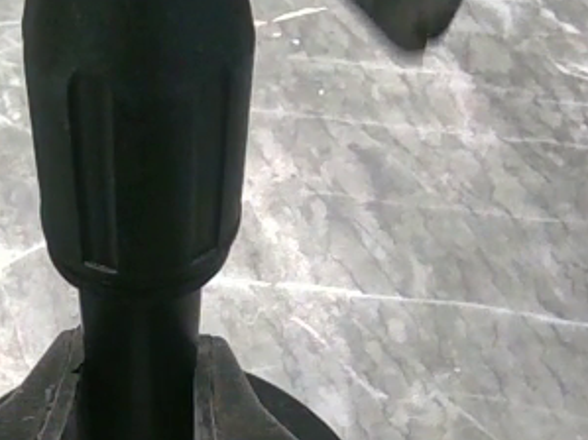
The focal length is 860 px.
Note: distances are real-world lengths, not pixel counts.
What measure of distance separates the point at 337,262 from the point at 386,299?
2.4cm

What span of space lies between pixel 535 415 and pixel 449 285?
5.6 centimetres

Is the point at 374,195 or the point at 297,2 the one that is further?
the point at 297,2

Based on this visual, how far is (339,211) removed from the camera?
347mm

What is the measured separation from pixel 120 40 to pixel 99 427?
0.063m

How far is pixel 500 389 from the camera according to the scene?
0.315m

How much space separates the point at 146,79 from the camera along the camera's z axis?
82mm

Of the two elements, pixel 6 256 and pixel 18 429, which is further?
pixel 6 256

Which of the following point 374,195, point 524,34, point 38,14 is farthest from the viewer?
point 524,34

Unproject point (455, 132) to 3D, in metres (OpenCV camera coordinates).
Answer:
(0.064, -0.035, 0.361)

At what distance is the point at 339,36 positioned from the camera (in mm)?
384

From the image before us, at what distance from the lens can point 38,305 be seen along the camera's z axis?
0.334m

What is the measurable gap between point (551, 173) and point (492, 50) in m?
0.063

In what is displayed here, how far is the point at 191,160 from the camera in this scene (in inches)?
3.57

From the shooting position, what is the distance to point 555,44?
37.8 centimetres

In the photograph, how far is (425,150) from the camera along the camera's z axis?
1.175 feet

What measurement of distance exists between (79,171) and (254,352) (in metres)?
0.240

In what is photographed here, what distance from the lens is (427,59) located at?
0.377 m

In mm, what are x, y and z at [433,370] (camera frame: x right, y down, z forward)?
(50, 55, 318)

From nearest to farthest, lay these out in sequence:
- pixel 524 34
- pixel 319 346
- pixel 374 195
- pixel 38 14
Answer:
pixel 38 14 → pixel 319 346 → pixel 374 195 → pixel 524 34

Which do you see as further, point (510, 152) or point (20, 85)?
point (20, 85)

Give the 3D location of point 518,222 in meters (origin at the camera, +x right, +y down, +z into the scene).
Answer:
(0.085, 0.001, 0.343)

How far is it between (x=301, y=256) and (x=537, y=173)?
0.322 ft
